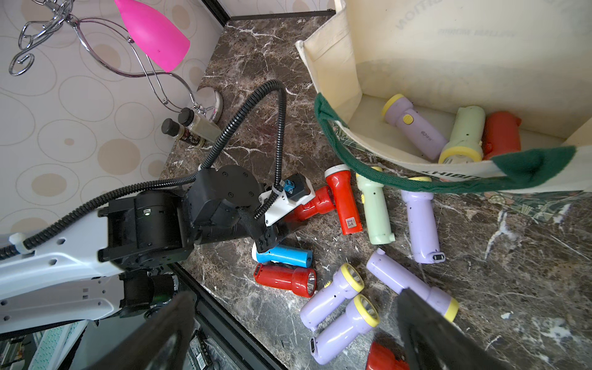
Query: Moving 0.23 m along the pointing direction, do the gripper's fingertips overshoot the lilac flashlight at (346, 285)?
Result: yes
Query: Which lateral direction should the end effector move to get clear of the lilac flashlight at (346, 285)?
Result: left
